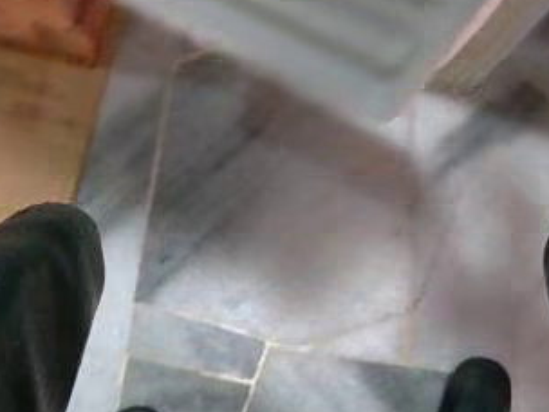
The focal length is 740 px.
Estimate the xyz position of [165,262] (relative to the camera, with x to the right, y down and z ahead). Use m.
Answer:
(-0.106, 0.055, 0.715)

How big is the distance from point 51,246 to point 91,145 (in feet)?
2.212

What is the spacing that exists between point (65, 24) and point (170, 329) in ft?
0.989

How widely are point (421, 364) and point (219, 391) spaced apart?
0.650 feet

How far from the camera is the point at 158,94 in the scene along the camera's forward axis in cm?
75.2

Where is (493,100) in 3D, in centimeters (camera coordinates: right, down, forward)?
(23.6, -11.4, 78.8)

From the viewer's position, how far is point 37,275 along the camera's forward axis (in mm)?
76

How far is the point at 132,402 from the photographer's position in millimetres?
683

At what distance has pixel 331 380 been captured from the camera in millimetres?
706

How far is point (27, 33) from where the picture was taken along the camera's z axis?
27.92 inches

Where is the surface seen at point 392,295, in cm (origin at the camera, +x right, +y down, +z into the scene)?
(11.7, 8.9, 73.1)

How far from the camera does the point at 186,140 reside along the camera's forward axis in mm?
744

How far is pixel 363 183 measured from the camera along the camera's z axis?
0.753 meters

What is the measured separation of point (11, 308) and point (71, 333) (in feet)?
0.064

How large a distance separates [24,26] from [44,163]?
132 millimetres

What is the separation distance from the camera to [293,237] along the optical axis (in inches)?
28.86

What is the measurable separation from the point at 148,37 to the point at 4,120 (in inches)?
6.59

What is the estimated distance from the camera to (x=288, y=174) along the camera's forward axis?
0.747m
